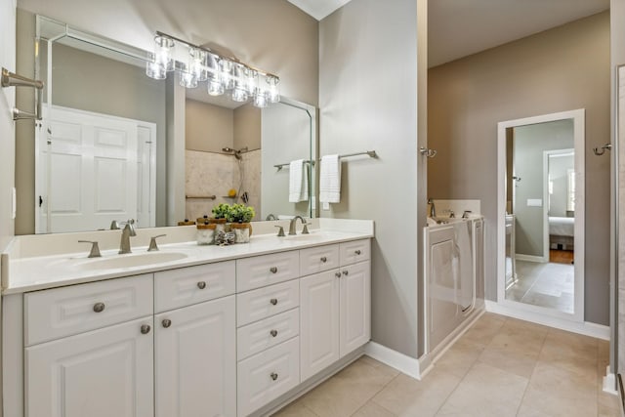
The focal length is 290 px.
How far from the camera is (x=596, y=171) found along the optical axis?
2.38 m

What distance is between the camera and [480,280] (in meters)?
2.93

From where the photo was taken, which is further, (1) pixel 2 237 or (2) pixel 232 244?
(2) pixel 232 244

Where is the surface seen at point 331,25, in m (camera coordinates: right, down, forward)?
(0.16, -1.54, 2.42)

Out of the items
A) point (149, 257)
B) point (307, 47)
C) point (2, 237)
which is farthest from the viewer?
point (307, 47)

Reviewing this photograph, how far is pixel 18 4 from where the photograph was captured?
125 cm

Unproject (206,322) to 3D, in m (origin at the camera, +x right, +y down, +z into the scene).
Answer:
(-0.44, 0.47, 1.19)

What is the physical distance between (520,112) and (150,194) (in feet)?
10.7

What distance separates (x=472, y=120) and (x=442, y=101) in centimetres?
43

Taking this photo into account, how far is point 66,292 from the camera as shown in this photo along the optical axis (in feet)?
2.91

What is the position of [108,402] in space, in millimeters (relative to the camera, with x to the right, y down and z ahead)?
(-679, 649, 961)

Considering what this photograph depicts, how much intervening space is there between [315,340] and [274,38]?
85.3 inches

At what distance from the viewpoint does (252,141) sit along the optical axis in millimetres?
2107

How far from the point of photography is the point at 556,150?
2600mm

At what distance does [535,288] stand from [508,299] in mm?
257

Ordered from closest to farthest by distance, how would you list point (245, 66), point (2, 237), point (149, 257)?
point (2, 237) < point (149, 257) < point (245, 66)

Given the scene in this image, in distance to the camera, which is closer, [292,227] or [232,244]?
[232,244]

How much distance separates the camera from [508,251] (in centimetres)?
289

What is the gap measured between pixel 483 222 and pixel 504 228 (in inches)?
7.3

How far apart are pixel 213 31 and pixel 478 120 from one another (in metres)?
2.67

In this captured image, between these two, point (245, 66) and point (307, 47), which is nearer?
point (245, 66)

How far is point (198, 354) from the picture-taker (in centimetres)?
117

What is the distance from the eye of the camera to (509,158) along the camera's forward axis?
2846 mm
